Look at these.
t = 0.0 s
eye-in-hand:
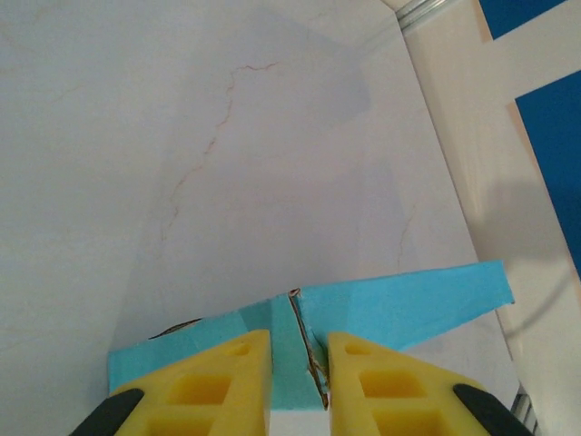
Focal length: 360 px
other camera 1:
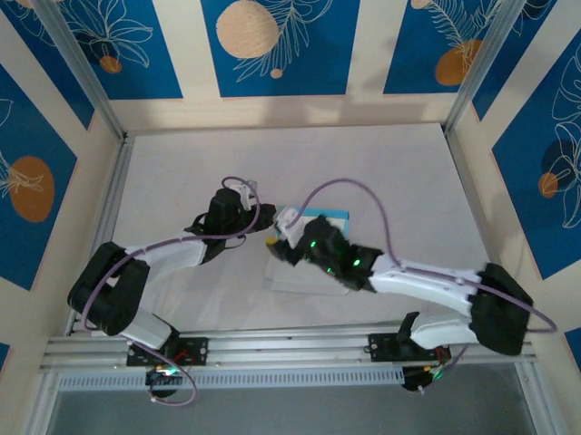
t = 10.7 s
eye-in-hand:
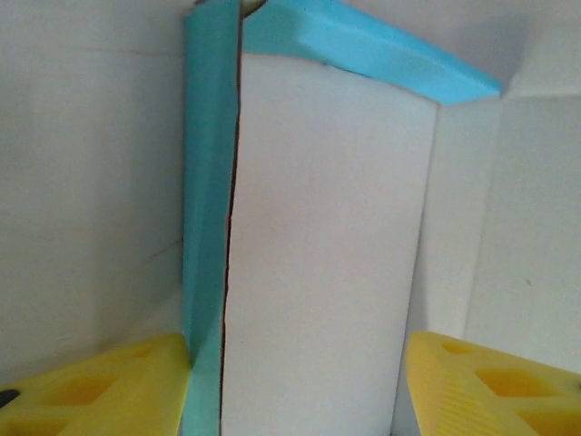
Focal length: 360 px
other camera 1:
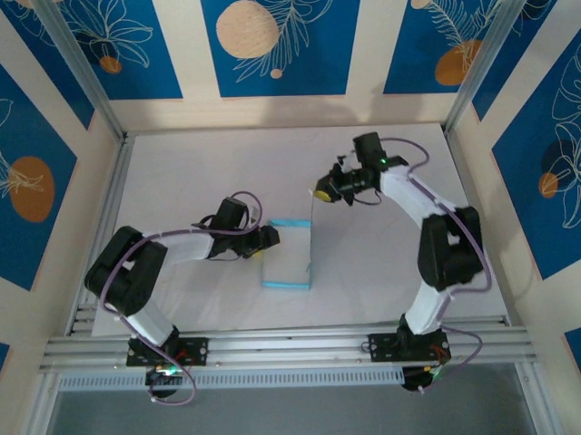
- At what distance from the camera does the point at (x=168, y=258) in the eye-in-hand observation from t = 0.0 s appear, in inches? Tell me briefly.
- 8.1 in, roughly.
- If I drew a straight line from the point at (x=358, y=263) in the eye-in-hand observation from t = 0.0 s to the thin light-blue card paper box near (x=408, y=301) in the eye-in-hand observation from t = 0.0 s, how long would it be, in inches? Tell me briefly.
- Just about 8.5 in.
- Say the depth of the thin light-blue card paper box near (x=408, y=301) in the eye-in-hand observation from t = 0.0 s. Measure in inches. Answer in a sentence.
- The camera is 5.1 in from the thin light-blue card paper box near (x=408, y=301) in the eye-in-hand observation from t = 0.0 s.
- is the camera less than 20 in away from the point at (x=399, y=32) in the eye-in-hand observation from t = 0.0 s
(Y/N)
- N
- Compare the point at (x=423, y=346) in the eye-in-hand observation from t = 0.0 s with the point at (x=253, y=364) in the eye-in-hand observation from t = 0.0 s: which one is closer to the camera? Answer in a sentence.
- The closer one is the point at (x=253, y=364) in the eye-in-hand observation from t = 0.0 s.
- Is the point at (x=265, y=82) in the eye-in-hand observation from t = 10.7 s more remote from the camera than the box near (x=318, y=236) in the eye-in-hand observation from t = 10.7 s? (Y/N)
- N
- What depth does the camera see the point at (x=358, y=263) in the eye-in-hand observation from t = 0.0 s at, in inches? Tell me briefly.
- Looks like 13.5 in.
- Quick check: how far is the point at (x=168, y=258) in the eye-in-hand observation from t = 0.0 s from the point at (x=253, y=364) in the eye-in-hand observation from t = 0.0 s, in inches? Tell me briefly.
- About 5.8 in apart.
